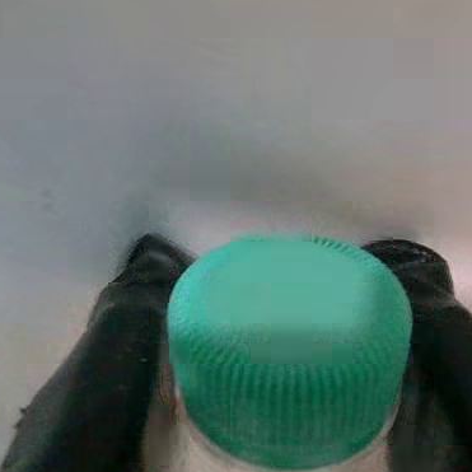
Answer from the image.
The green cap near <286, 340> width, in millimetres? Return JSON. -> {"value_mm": 31}
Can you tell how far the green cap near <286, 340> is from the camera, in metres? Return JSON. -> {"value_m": 0.064}
